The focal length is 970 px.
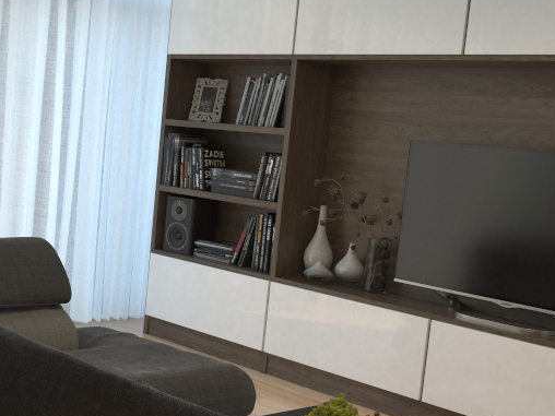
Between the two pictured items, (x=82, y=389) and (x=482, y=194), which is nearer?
(x=82, y=389)

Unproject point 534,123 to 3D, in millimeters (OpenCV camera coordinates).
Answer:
(1150, -375, 4532)

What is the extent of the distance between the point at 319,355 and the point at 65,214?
1.83 meters

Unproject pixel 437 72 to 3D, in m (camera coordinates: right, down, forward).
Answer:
(0.77, -0.66, 4.88)

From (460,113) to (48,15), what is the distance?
2.38 metres

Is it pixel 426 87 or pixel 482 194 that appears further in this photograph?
pixel 426 87

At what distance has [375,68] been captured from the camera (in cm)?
513

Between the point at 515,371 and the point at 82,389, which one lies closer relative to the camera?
the point at 82,389

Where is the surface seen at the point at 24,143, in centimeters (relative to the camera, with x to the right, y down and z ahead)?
(-144, -37, 544)

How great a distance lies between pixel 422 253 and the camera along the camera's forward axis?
187 inches

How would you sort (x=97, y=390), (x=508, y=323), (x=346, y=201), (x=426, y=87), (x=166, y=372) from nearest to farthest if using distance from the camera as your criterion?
(x=97, y=390)
(x=166, y=372)
(x=508, y=323)
(x=426, y=87)
(x=346, y=201)

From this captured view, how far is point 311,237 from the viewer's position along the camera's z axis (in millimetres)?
5338

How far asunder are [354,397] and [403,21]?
1819mm

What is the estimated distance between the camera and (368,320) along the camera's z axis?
15.5 ft

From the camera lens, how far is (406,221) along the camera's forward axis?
482 cm

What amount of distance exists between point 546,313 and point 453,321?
418mm

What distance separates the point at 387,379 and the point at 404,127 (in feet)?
4.19

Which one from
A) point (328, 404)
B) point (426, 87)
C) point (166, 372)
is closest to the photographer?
point (328, 404)

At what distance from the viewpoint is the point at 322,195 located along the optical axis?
5.35 m

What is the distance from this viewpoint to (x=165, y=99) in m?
5.77

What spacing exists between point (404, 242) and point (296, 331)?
0.73 metres

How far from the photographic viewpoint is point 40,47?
548cm

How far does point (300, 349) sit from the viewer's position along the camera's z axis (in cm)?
500
